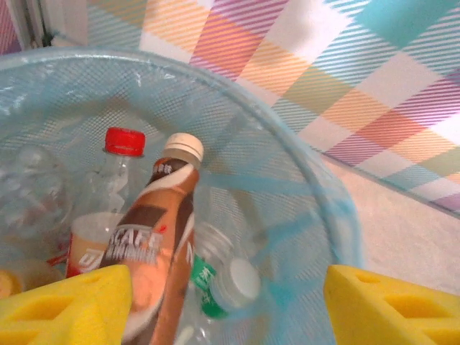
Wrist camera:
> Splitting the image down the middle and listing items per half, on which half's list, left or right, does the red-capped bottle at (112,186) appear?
Left.
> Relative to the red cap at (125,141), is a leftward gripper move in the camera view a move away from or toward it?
Toward.
